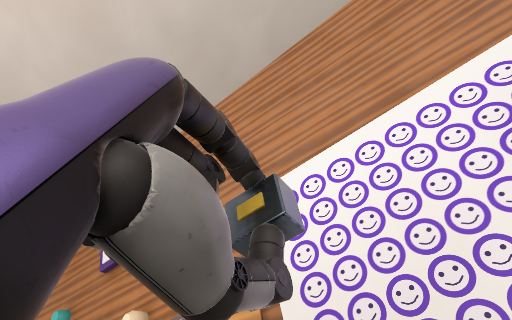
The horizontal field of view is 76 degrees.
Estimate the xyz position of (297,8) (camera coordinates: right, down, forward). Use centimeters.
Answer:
(19.1, -69.6, 151.7)

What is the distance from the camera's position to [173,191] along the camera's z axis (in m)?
0.130

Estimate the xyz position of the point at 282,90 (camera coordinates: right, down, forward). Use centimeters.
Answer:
(6.6, -17.2, 81.7)

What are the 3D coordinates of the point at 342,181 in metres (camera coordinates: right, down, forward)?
(0.153, 0.038, 0.584)

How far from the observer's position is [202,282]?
150mm

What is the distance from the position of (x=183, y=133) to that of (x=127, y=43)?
71.3 cm

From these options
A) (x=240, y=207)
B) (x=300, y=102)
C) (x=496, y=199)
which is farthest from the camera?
(x=300, y=102)

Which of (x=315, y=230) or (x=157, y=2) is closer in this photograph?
(x=315, y=230)

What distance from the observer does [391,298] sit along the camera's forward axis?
1.435 ft

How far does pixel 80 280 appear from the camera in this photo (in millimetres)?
950

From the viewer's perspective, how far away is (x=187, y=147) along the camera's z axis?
9.94 inches

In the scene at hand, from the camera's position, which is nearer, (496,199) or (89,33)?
(496,199)

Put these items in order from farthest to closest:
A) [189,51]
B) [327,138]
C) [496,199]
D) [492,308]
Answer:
[189,51] > [327,138] > [496,199] > [492,308]

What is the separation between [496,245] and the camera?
40.3cm

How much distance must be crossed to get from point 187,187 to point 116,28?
1.471 metres

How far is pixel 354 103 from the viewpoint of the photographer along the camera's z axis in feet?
2.220

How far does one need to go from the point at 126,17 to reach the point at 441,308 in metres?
1.439

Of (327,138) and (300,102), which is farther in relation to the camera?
(300,102)

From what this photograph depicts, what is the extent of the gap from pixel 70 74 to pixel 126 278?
1.054 m

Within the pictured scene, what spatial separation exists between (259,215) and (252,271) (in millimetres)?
84

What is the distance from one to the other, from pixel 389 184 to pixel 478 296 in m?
0.192

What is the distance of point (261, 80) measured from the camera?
88.1cm

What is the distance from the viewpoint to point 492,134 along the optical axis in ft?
1.567
